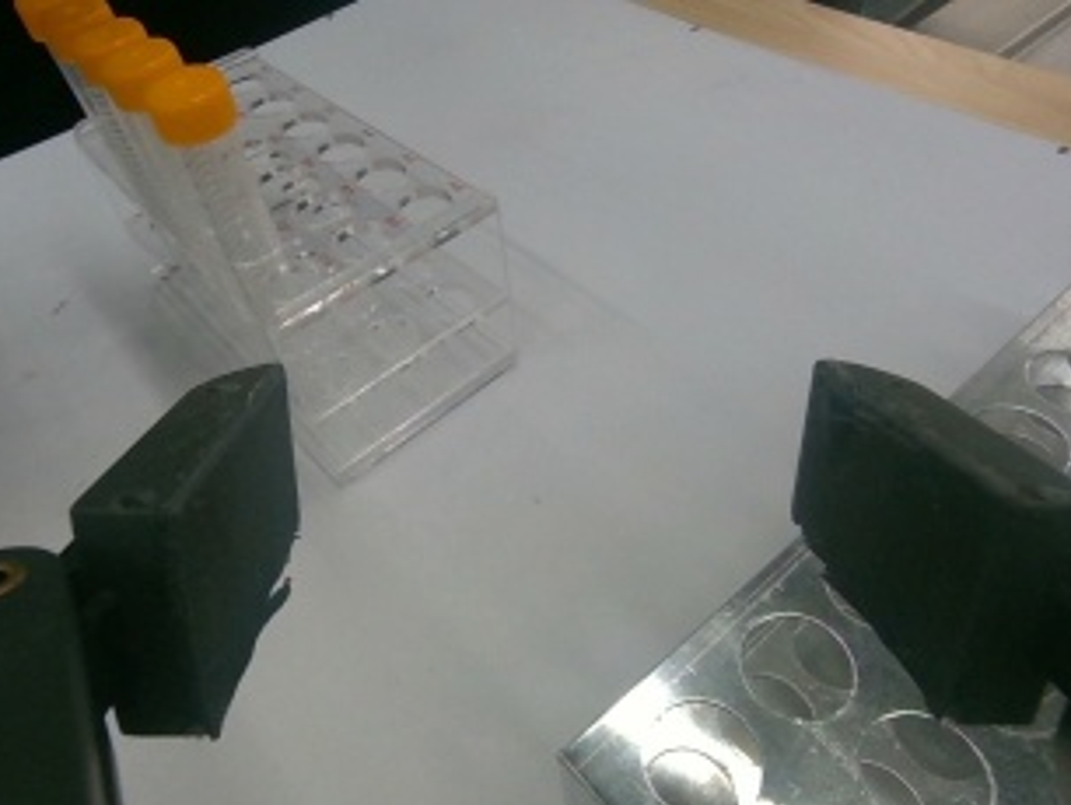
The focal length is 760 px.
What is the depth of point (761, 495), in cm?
23.5
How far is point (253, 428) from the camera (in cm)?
8.7
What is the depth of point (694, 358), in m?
0.274
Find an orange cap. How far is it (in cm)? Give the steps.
Location: (187, 96)
Edge pixels: (155, 124), (227, 88)
Size in the image = sqrt((227 - 155)**2 + (124 - 88)**2) = 80 px
True size ~ 2.0 cm
Depth = focal length * true size / size in the image = 760 * 2.0 / 80 = 19.0 cm
